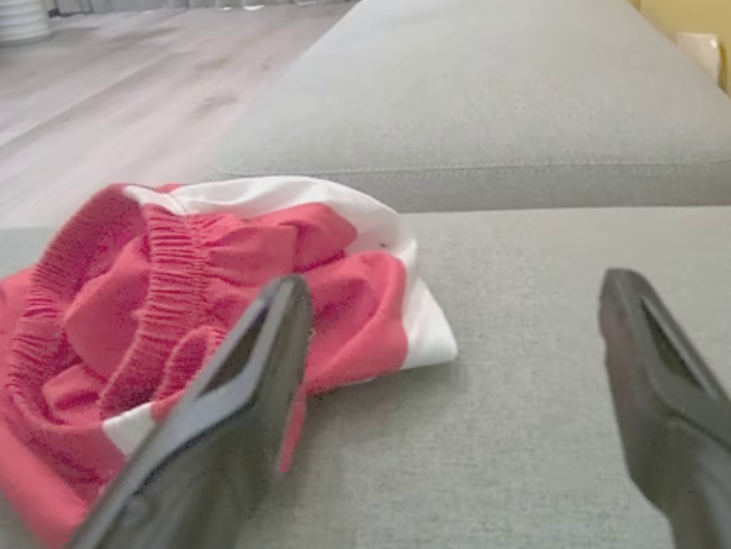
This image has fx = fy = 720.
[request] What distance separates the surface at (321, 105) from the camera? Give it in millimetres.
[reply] About 738 millimeters
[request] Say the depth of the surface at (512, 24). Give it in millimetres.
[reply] About 981 millimeters
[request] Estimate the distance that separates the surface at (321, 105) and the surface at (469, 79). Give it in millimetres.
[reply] About 157 millimeters
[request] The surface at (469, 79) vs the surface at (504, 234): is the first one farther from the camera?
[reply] Yes
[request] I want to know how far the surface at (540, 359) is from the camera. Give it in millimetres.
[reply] About 291 millimeters
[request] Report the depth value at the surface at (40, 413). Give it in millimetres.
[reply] About 259 millimeters
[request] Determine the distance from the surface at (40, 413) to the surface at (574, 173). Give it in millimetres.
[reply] About 473 millimeters
